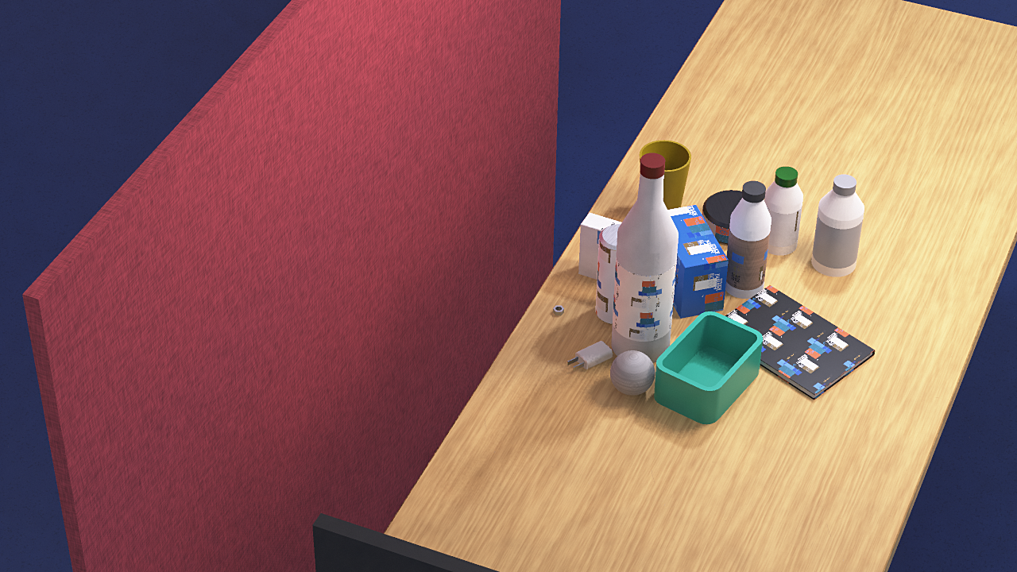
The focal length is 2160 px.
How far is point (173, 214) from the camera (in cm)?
254.6
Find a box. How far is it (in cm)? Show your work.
Pixel: (697, 265)
Edges: (696, 205), (702, 312)
Span in the image = √((702 - 696)² + (312 - 205)²) = 107 px
True span ≈ 14.6 cm
Distance = focal length × true span / span in the image = 2160 × 14.6 / 107 = 294.7 cm
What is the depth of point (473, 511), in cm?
257.7
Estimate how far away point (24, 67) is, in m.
4.782
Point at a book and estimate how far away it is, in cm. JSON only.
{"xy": [800, 342], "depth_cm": 279.4}
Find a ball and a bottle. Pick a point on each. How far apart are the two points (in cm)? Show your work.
Ball: pixel (632, 372), depth ≈ 269.2 cm
Bottle: pixel (645, 268), depth ≈ 266.9 cm
Difference across the image ≈ 13.0 cm
Depth difference = 269.2 - 266.9 = 2.3 cm
Straight-line distance = √(difference across the image² + depth difference²) = √(13.0² + 2.3²) = 13.2 cm
